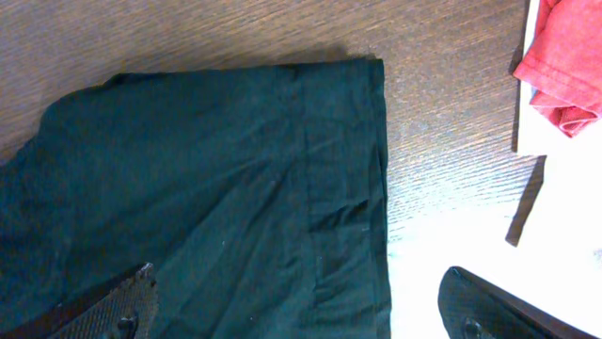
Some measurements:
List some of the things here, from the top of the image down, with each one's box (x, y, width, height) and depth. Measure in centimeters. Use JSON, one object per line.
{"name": "red cloth", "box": [514, 0, 88, 137], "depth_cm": 20.5}
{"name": "dark green cloth", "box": [0, 59, 391, 280], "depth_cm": 24.1}

